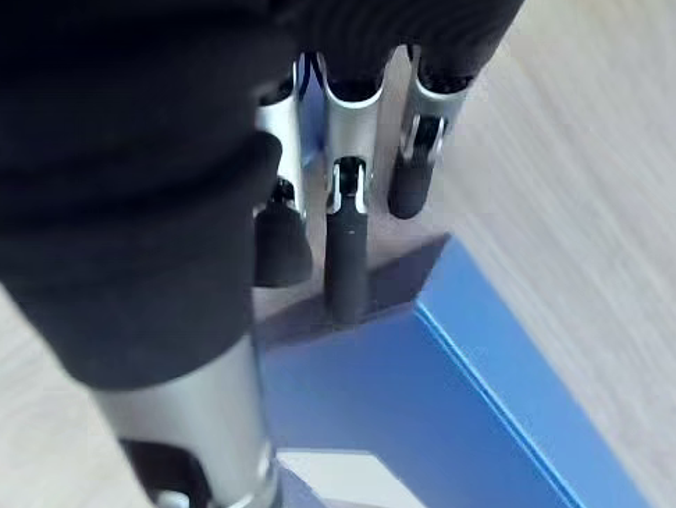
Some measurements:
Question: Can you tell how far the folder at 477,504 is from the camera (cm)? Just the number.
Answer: 17.6

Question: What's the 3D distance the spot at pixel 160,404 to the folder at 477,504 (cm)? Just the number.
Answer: 16.5

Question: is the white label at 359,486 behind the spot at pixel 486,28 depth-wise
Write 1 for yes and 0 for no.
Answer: 1

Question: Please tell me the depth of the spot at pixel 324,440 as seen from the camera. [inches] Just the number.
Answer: 8.4

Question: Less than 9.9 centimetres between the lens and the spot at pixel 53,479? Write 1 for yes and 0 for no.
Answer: 0

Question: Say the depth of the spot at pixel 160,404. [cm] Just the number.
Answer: 6.4

